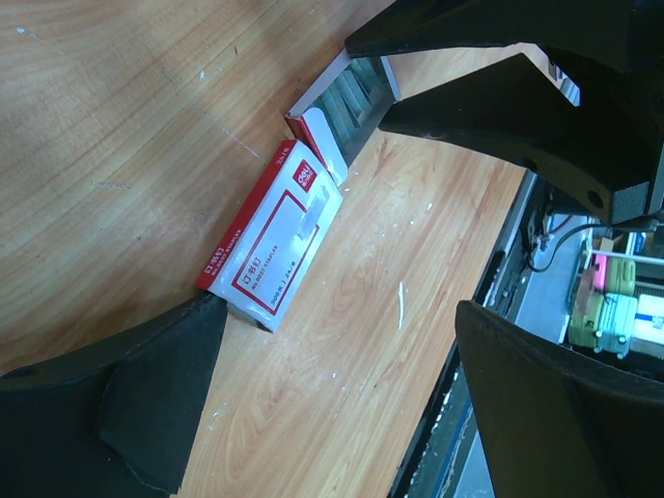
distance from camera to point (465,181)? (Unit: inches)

12.9

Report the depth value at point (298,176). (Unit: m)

0.161

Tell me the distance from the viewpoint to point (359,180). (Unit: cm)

21.4

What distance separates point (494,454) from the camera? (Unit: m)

0.109

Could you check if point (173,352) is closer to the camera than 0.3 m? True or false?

true

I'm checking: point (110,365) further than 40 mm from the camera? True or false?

true

